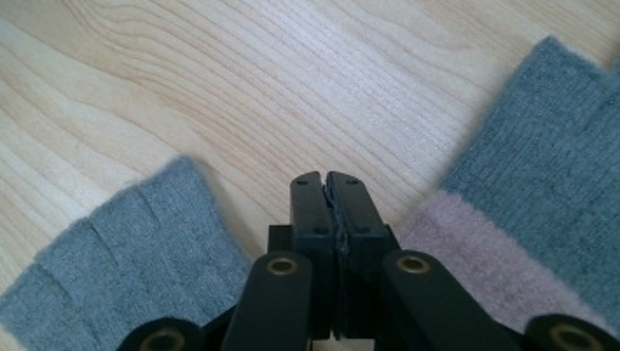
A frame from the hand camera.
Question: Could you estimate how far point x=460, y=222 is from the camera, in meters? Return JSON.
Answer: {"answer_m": 0.127}

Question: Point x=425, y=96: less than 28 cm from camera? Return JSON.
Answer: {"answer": true}

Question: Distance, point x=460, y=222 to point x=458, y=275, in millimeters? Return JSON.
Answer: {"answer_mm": 20}

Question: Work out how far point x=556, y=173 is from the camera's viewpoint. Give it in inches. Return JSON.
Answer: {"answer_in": 5.1}

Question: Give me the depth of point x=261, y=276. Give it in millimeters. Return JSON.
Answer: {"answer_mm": 68}

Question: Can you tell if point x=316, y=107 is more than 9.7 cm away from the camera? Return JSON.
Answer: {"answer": true}

